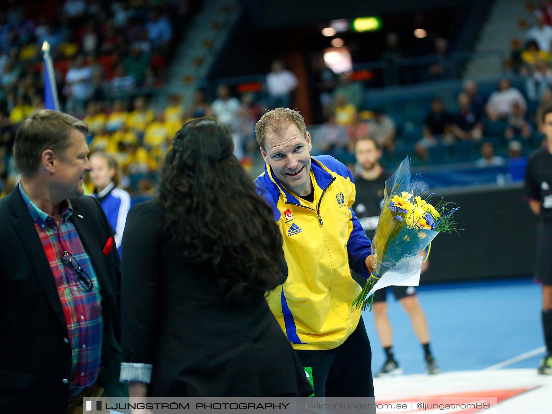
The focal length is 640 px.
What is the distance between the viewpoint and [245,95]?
48.6ft

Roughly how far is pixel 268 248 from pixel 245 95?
13.0 meters

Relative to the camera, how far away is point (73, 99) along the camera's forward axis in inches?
674

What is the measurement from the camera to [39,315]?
7.89 feet

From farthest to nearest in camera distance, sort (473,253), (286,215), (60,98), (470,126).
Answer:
(60,98) → (470,126) → (473,253) → (286,215)

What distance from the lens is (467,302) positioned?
344 inches

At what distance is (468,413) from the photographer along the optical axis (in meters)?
4.33

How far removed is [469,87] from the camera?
13.0 metres

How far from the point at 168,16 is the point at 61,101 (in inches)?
160

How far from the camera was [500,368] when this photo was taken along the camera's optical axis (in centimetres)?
567

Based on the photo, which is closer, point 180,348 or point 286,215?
point 180,348

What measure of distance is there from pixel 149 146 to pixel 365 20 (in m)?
7.61

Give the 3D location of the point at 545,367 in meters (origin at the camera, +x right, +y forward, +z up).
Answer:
(2.28, 5.34, -1.36)

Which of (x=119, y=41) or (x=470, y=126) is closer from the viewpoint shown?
(x=470, y=126)

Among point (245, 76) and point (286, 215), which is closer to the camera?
point (286, 215)

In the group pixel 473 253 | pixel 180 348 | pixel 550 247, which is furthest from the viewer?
pixel 473 253

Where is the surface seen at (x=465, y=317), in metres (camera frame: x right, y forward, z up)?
(2.38, 7.93, -1.39)

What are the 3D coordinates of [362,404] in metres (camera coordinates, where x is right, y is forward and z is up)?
(0.42, 3.08, -0.96)

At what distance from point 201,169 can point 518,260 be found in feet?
27.5

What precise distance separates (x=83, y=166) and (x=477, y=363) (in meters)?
4.62

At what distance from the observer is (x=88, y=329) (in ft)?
8.41

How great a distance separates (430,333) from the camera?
7.47 m

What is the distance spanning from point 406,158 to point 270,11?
53.3 feet
